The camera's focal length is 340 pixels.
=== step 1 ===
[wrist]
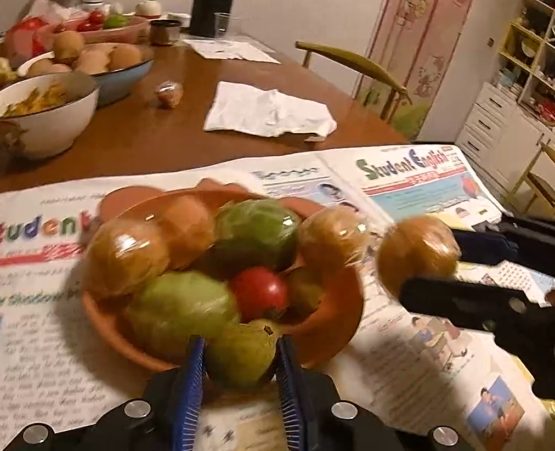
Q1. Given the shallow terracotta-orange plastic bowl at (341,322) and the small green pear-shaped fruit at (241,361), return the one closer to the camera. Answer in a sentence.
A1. Between the shallow terracotta-orange plastic bowl at (341,322) and the small green pear-shaped fruit at (241,361), the one more in the foreground is the small green pear-shaped fruit.

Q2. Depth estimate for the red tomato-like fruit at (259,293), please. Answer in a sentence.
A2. The red tomato-like fruit at (259,293) has a depth from the camera of 0.171 meters.

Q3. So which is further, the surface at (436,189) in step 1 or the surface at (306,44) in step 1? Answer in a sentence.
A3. Depth comparison of the surface at (436,189) in step 1 and the surface at (306,44) in step 1: the farther is the surface at (306,44) in step 1.

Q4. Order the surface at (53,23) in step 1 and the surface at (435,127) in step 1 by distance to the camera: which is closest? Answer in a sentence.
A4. Of the surface at (53,23) in step 1 and the surface at (435,127) in step 1, the lower depth value goes to the surface at (53,23) in step 1.

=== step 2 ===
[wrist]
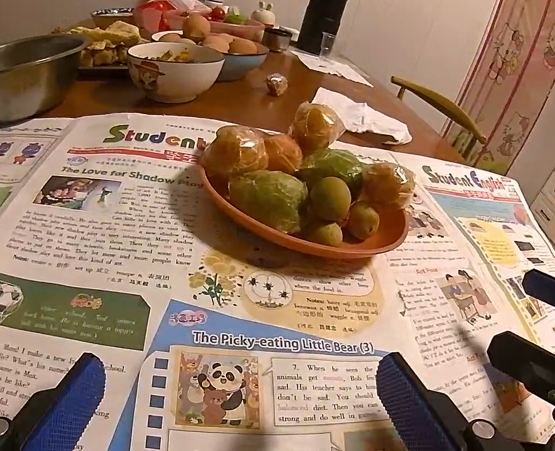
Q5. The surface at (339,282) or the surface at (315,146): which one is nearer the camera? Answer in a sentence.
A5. The nearer to the camera, of the surface at (339,282) and the surface at (315,146), is the surface at (339,282).

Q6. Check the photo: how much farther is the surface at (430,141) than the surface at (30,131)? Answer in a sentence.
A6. The depth offset of the surface at (430,141) relative to the surface at (30,131) is 0.276 meters.

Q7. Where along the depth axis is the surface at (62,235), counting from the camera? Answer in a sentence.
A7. Looking through the camera, the surface at (62,235) is about 0.178 meters away.

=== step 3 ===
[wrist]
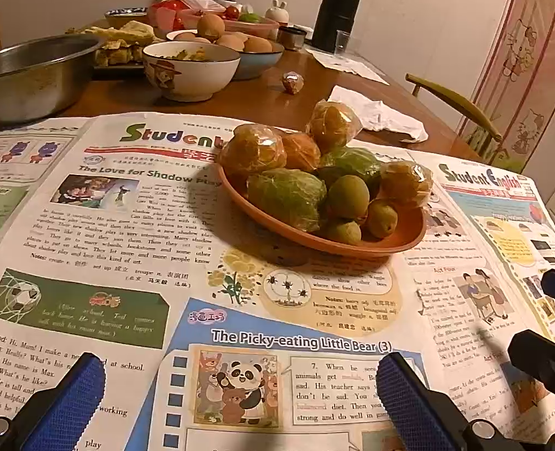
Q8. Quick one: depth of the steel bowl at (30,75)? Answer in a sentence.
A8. The distance from the camera to the steel bowl at (30,75) is 0.235 meters.

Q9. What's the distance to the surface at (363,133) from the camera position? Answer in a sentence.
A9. The picture puts the surface at (363,133) at a depth of 0.415 meters.

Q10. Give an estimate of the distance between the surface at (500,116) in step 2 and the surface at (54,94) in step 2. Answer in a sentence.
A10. The segment joining the surface at (500,116) in step 2 and the surface at (54,94) in step 2 has a length of 2.259 meters.

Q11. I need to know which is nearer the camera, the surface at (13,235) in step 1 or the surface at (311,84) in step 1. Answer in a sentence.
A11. Comparing the surface at (13,235) in step 1 and the surface at (311,84) in step 1, the smaller distance from the camera belongs to the surface at (13,235) in step 1.

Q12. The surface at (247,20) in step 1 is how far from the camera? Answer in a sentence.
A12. Measured from the camera, the surface at (247,20) in step 1 is 1.156 meters away.

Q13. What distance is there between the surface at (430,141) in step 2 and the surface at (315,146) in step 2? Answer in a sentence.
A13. The distance from the surface at (430,141) in step 2 to the surface at (315,146) in step 2 is 0.369 meters.

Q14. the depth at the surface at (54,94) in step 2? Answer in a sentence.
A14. The surface at (54,94) in step 2 sits 0.284 meters from the camera.

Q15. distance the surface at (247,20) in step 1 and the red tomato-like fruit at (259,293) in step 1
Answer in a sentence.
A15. The straight-line distance between the surface at (247,20) in step 1 and the red tomato-like fruit at (259,293) in step 1 is 1.303 meters.

